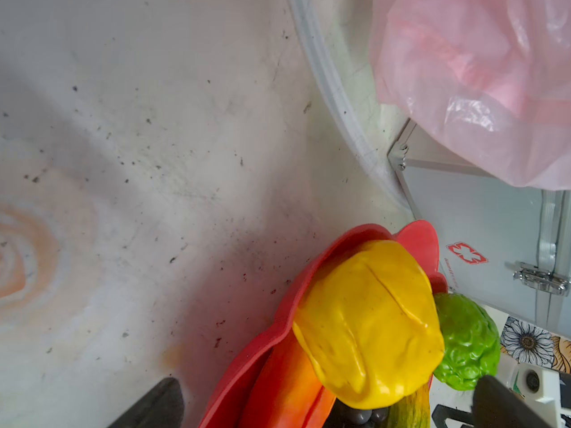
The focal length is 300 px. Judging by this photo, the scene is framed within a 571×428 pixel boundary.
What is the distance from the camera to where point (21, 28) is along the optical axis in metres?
0.107

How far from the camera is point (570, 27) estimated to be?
3.82 inches

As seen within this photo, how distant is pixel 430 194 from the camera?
234 mm

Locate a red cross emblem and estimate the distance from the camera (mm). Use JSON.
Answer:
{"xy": [466, 253], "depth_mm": 268}

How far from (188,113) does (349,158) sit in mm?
108

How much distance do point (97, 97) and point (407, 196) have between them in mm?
223

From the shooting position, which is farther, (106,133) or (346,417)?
(346,417)

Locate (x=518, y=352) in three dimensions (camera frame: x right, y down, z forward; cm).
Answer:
(67.7, 37.6, 76.7)

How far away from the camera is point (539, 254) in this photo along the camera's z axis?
0.202m

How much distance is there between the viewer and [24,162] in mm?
113

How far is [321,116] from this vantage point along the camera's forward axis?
183 millimetres

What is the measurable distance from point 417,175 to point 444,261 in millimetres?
138

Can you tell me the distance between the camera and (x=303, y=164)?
0.598 feet

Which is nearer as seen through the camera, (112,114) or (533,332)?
(112,114)

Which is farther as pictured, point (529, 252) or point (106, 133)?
point (529, 252)

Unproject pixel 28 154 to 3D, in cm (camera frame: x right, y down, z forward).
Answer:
(-8.2, -1.8, 11.4)

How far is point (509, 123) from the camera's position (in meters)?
0.126

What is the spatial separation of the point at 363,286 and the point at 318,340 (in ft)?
0.100

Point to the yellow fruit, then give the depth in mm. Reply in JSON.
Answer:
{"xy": [368, 324], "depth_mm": 124}
